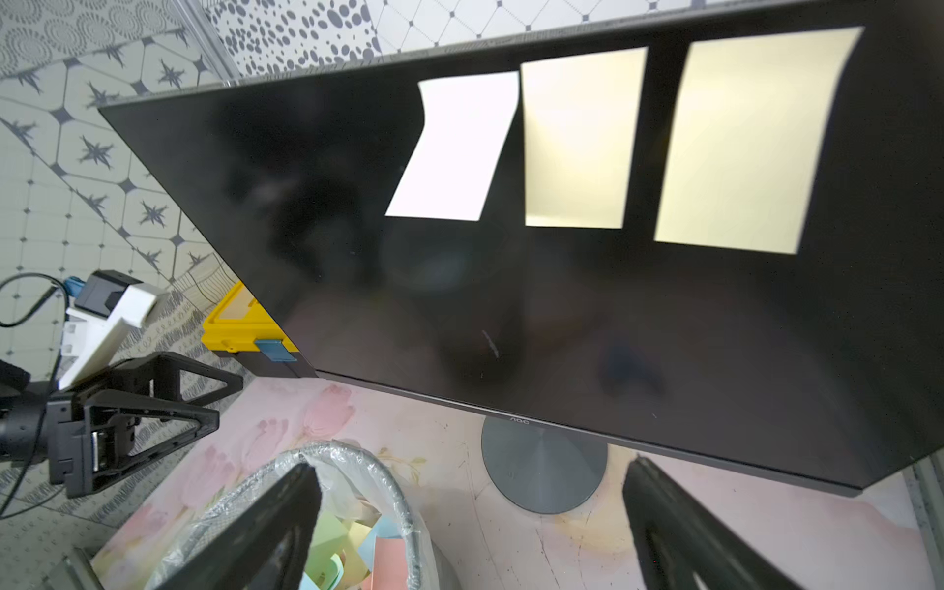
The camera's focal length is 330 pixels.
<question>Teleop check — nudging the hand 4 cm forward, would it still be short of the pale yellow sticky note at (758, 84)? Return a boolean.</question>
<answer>True</answer>
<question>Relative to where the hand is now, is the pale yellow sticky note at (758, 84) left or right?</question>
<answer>Right.</answer>
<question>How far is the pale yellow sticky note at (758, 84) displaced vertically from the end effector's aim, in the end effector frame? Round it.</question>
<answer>Up 10 cm.</answer>
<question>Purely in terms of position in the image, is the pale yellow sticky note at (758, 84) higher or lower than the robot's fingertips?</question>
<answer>Higher.</answer>
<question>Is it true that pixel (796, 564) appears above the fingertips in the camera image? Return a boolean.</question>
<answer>False.</answer>
